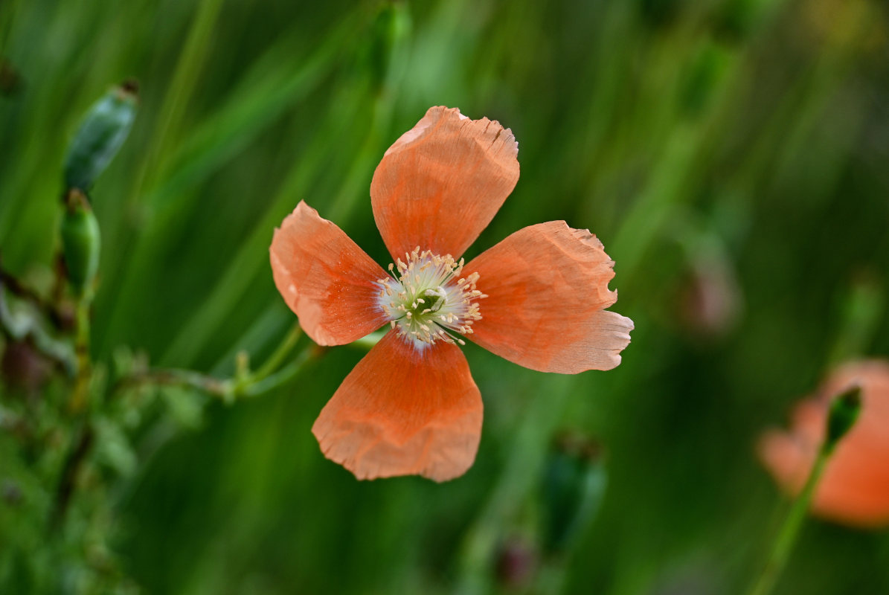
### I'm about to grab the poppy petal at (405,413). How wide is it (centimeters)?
I'd put it at 2.0 cm.

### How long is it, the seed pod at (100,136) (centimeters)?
It's about 1.5 cm long.

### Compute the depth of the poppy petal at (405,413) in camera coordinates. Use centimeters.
It's about 15.2 cm away.

